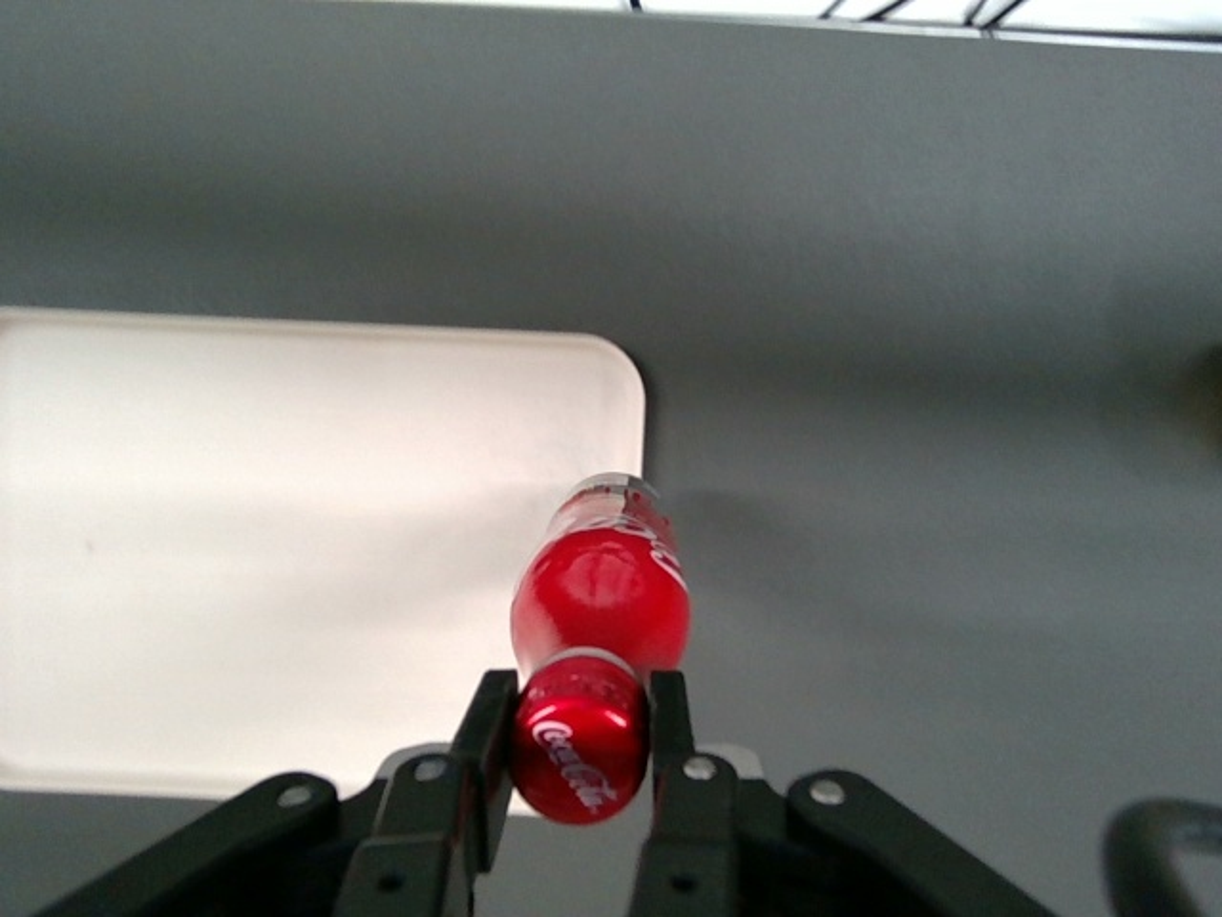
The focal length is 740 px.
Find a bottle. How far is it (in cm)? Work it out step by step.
Location: (600, 612)
Edges: (514, 648), (684, 648)
Apparent size = 684 - 514 = 170 px
Real size ≈ 4.7 cm
Distance = focal length · real size / apparent size = 740 · 4.7 / 170 = 20.5 cm
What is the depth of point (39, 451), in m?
0.406
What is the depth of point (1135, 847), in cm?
42.6
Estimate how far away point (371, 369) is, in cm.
40.4
